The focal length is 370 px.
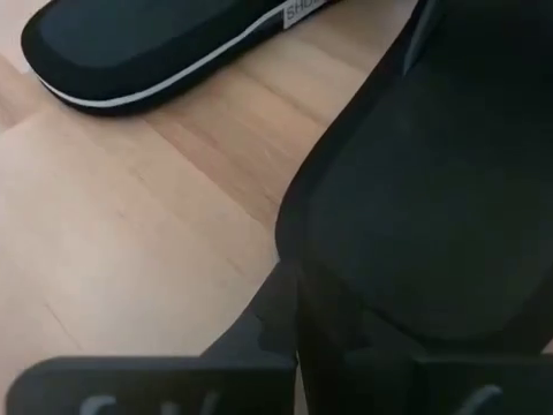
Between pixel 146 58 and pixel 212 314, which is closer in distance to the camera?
pixel 212 314

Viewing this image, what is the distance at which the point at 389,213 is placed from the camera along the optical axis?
12.9 cm

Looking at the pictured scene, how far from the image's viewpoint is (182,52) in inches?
6.18

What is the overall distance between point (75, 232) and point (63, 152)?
0.128ft

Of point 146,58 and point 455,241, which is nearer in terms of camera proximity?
point 455,241

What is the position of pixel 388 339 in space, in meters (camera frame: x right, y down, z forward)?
(0.019, 0.023, 0.064)

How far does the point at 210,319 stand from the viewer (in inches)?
4.67

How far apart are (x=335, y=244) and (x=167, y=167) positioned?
0.238 ft

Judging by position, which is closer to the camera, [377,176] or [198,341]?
[198,341]

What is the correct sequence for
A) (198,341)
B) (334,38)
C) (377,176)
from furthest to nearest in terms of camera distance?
(334,38) → (377,176) → (198,341)

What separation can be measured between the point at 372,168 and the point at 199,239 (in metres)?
0.067

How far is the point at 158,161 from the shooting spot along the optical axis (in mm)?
149

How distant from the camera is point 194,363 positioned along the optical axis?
0.114 feet

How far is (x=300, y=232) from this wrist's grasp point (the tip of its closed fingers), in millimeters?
22

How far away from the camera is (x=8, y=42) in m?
0.184

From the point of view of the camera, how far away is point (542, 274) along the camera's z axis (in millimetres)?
119

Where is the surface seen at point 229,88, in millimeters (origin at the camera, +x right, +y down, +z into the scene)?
(-21, -54, 170)

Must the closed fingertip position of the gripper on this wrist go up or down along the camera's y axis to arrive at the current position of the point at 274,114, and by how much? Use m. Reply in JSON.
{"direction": "up", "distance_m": 0.059}

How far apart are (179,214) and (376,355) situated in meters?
0.097

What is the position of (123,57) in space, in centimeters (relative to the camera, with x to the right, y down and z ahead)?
(-6.3, -6.2, 15.1)

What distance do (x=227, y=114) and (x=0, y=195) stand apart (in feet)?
0.313

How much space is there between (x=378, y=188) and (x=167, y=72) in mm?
97

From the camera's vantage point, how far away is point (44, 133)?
0.155 meters

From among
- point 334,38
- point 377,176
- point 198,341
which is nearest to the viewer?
point 198,341

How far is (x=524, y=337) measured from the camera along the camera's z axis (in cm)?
11.2

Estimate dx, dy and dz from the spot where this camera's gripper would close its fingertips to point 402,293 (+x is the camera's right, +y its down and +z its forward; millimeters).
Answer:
(33, 7, 7)

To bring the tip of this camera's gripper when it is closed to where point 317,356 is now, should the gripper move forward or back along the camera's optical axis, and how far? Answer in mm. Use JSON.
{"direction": "back", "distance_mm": 28}
